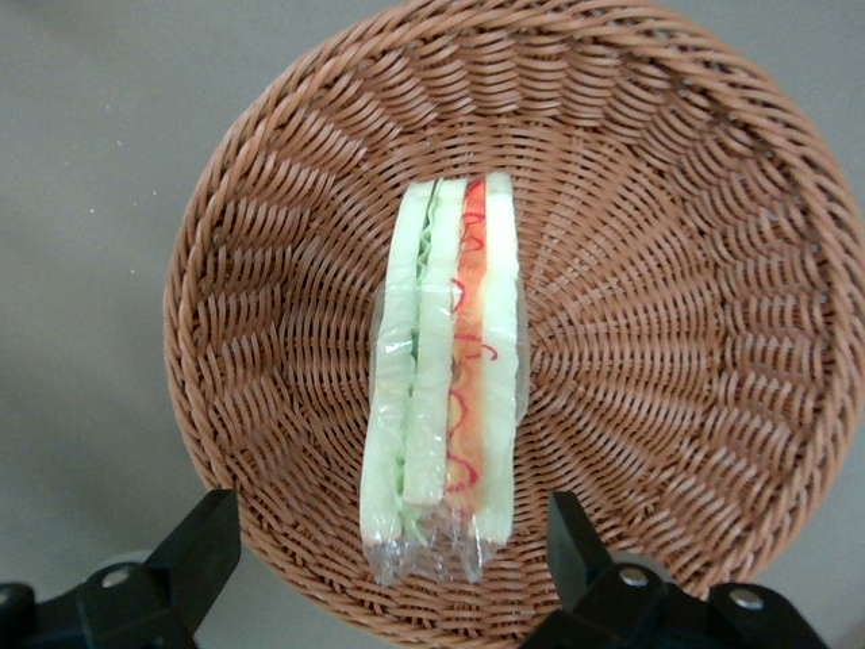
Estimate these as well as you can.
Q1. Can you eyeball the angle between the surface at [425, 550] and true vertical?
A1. 74°

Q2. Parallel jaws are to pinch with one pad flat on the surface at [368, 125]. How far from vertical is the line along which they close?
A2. 62°

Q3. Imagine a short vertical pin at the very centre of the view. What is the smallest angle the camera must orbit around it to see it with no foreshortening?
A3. 78°

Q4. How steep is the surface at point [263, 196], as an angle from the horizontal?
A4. 63°

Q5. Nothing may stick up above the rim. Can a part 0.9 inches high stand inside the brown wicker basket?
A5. yes

